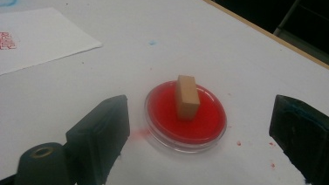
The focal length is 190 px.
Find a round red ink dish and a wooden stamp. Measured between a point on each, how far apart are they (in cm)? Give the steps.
Round red ink dish: pixel (162, 125), depth ≈ 15.7 cm
Wooden stamp: pixel (188, 97), depth ≈ 15.5 cm
Difference across the image ≈ 3.2 cm
Depth difference = 15.7 - 15.5 = 0.2 cm
Distance = √(difference across the image² + depth difference²) = √(3.2² + 0.2²) = 3.2 cm
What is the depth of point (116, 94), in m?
0.188
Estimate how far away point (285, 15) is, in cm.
138.7
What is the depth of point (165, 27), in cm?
31.6
